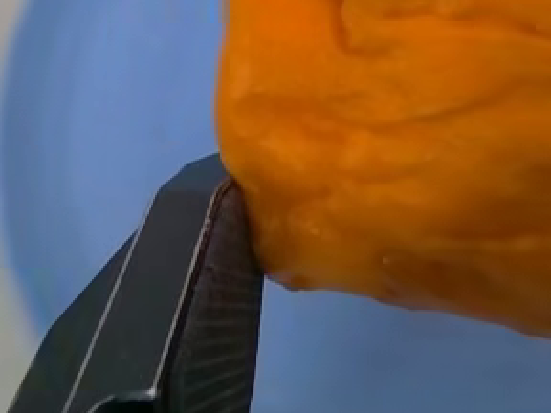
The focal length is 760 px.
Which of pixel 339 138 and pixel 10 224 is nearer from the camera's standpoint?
pixel 339 138

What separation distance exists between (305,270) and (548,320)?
26mm

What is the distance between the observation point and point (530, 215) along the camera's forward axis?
0.071m

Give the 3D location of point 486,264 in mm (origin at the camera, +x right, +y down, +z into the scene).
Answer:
(21, 6, 74)

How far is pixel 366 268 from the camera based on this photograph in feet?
0.261

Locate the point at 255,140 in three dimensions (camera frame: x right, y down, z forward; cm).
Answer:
(-0.2, -0.7, 8.2)

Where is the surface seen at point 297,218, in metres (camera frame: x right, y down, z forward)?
(0.003, 0.001, 0.081)

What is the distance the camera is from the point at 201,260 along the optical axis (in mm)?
73

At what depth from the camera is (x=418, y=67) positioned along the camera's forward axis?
0.071m

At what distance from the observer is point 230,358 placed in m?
0.078

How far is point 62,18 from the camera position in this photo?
0.584ft

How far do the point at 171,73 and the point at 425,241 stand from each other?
0.115m

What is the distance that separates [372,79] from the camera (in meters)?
0.074

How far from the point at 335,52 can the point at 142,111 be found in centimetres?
10.5

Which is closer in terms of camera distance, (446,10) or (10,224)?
(446,10)

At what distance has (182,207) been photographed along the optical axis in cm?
8.0

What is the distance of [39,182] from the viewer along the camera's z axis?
166 millimetres

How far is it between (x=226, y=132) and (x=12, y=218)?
9.1 cm
